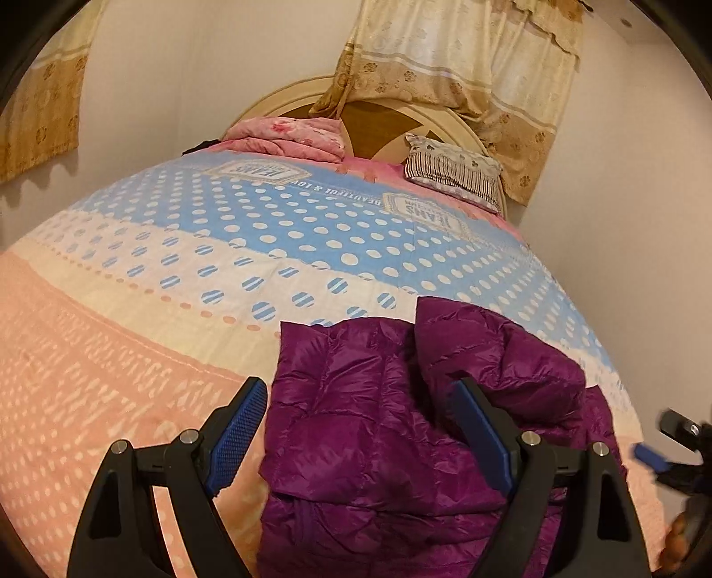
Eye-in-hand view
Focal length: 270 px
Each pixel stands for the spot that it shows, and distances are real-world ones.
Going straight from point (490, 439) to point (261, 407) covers 8.7 centimeters.
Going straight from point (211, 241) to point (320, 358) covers 30.9 centimeters.
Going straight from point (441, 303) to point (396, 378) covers 10.2 centimeters.
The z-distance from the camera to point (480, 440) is 8.1 centimeters.
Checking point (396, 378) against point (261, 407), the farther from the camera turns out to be point (396, 378).
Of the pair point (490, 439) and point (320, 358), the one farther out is point (320, 358).
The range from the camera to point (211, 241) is 41.3 centimeters.
